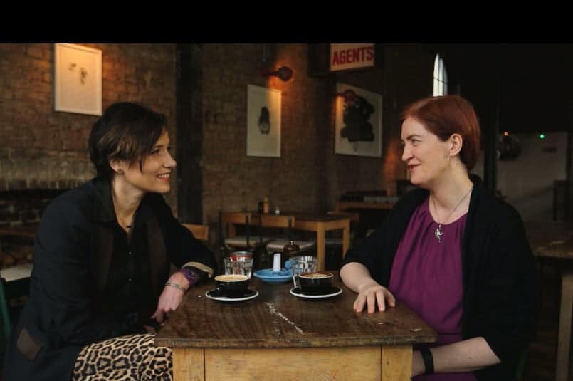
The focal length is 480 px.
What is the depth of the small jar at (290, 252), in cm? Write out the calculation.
Endpoints: (299, 247), (284, 264)
True size ≈ 9.6 cm
Size in pixels = √((299 - 284)² + (264 - 247)²) = 23 px
Distance = focal length · true size / size in pixels = 480 · 9.6 / 23 = 200.3 cm
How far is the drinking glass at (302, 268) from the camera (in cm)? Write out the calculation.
Endpoints: (285, 266), (317, 266)
True size ≈ 11.2 cm
Size in pixels = 317 - 285 = 32 px
Distance = focal length · true size / size in pixels = 480 · 11.2 / 32 = 168.0 cm
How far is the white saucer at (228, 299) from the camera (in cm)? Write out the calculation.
Endpoints: (204, 295), (258, 295)
True size ≈ 17.0 cm
Size in pixels = 258 - 204 = 54 px
Distance = focal length · true size / size in pixels = 480 · 17.0 / 54 = 151.1 cm
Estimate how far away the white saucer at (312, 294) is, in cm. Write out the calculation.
Endpoints: (290, 293), (342, 292)
True size ≈ 16.7 cm
Size in pixels = √((342 - 290)² + (293 - 292)²) = 52 px
Distance = focal length · true size / size in pixels = 480 · 16.7 / 52 = 154.2 cm
